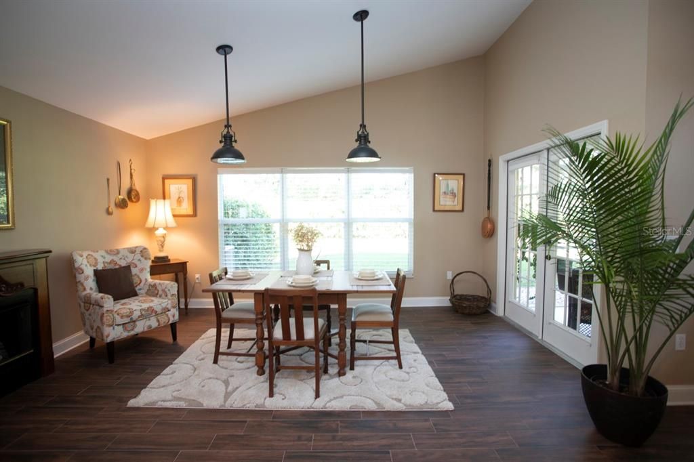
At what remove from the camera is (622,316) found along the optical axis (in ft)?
6.72

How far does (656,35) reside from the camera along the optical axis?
7.55 feet

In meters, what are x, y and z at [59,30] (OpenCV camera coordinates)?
(-1.99, -1.40, 2.37)

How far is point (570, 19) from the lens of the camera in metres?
3.05

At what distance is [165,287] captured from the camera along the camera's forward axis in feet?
12.3

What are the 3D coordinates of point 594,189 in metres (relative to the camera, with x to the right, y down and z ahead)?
(1.42, -0.24, 1.97)

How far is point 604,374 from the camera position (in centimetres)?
232

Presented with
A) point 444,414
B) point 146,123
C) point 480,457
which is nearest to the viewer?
point 480,457

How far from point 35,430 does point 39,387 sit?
2.32 ft

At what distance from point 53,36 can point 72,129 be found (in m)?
1.41

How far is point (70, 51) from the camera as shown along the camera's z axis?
2621 mm

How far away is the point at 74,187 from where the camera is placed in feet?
11.7

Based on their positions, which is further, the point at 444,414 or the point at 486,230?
the point at 486,230

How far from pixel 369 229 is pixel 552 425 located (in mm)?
3175

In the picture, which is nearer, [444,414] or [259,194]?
[444,414]

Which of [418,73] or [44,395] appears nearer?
[44,395]

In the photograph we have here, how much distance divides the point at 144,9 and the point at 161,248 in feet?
10.3

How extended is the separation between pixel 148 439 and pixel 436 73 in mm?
5097

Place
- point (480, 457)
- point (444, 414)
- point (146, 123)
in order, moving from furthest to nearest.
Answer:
point (146, 123)
point (444, 414)
point (480, 457)

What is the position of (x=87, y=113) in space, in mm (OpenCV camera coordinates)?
(-2797, -1265, 3676)

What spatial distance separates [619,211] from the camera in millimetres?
1913

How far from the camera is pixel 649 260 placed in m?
1.88

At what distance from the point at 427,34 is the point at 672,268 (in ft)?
10.4
